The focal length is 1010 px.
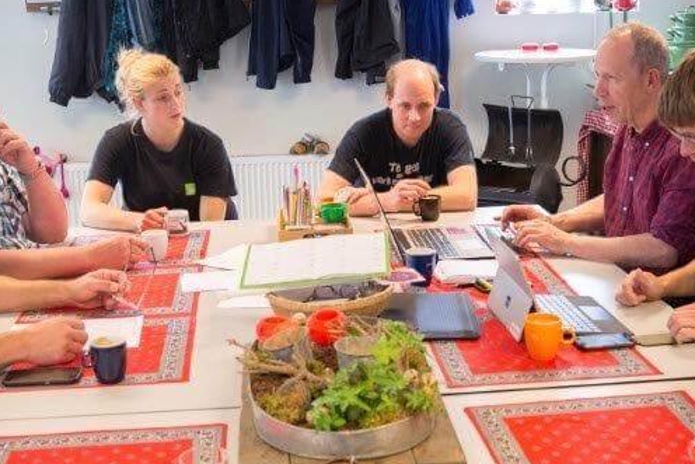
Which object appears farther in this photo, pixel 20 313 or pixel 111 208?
pixel 111 208

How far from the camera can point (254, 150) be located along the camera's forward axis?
6.24 metres

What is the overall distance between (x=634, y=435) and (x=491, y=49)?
4.75 meters

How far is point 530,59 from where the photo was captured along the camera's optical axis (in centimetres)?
579

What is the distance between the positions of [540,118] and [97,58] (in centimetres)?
254

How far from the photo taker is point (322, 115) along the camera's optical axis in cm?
622

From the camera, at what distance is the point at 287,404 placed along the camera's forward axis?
1700 mm

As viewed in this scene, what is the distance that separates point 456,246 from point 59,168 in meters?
3.67

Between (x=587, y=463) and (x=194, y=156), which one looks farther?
(x=194, y=156)

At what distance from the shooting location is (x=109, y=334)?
232 centimetres

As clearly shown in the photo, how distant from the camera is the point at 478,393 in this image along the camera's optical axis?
6.29ft

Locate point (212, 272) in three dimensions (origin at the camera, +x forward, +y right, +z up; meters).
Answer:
(2.88, -0.38, -0.12)

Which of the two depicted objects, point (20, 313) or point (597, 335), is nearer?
point (597, 335)

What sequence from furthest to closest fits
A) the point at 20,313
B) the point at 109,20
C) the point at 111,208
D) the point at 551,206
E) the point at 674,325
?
the point at 109,20, the point at 551,206, the point at 111,208, the point at 20,313, the point at 674,325

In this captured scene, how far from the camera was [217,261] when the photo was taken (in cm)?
299

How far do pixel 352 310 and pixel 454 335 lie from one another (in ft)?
0.78

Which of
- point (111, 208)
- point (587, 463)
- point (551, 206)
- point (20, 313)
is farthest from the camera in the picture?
point (551, 206)

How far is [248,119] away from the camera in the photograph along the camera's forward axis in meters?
6.21

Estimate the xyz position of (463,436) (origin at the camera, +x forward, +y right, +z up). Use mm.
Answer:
(1727, 200, -353)

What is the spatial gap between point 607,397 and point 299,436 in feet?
2.04

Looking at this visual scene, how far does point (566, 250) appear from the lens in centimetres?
289

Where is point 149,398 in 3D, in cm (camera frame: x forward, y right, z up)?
(196, -38, -32)

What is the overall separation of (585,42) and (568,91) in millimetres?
323
